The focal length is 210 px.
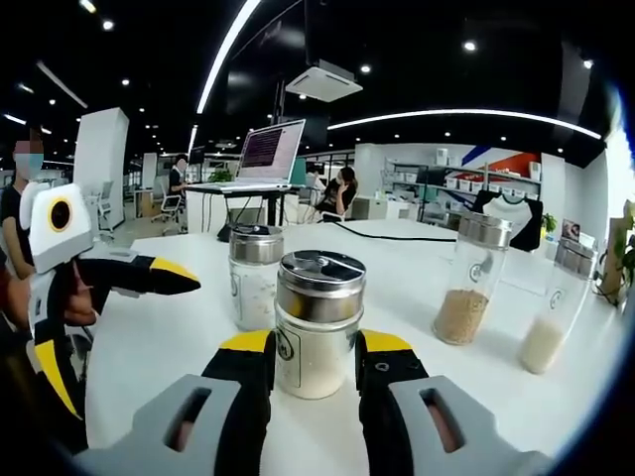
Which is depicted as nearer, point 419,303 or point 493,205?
point 419,303

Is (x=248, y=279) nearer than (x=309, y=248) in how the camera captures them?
Yes

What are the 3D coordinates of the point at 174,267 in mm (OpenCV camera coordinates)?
(-119, 25, 146)

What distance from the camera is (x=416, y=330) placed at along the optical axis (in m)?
0.177

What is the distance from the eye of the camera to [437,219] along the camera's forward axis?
3.580 meters

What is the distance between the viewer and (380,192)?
3.755m

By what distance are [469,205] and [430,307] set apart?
4931mm

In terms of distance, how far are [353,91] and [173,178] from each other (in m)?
3.207

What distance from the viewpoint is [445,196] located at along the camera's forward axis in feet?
13.883

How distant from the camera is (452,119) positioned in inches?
132.62

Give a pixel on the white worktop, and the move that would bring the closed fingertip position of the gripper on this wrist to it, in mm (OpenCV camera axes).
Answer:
(179, 327), offset (-135, 27, 20)

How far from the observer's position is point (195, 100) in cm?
325.5

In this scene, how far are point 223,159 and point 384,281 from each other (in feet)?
20.463

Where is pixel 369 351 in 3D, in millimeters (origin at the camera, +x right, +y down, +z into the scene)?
(24, 51, 82)

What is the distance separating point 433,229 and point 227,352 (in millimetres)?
957

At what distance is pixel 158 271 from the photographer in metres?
0.133

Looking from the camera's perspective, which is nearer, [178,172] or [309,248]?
[309,248]

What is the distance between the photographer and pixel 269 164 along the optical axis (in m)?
0.714
